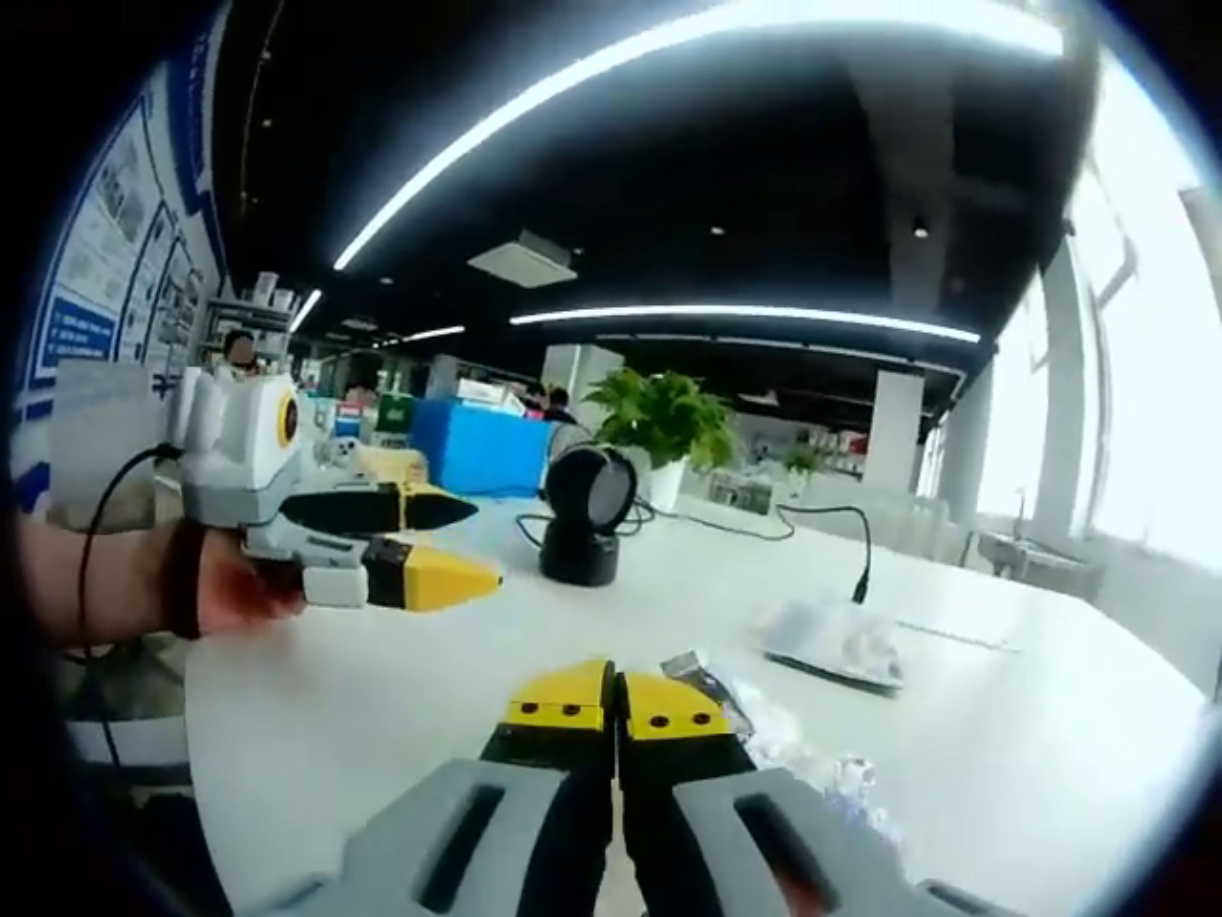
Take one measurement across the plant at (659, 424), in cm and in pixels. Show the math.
Actual span ≈ 20.7 cm
Edges: (655, 467), (664, 374)
Span in the image = √((664 - 655)² + (467 - 374)²) = 93 px
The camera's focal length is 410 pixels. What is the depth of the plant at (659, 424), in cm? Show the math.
Depth = focal length × actual span / span in the image = 410 × 20.7 / 93 = 91.3 cm
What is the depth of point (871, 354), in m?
4.330
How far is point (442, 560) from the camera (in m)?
0.175
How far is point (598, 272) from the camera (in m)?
4.023
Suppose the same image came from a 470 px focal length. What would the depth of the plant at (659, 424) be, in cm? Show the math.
Depth = focal length × actual span / span in the image = 470 × 20.7 / 93 = 104.6 cm
